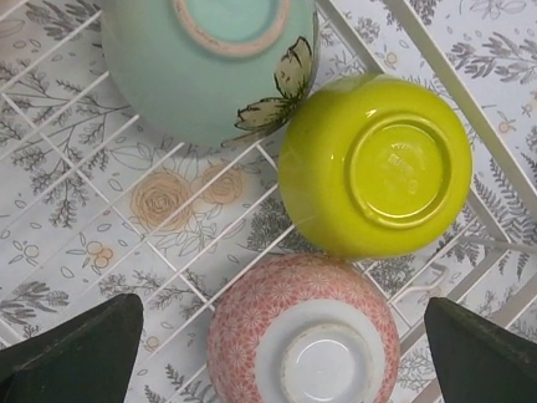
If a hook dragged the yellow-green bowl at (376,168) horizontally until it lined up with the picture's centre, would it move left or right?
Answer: Left
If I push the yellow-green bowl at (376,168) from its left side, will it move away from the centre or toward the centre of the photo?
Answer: Away from the centre
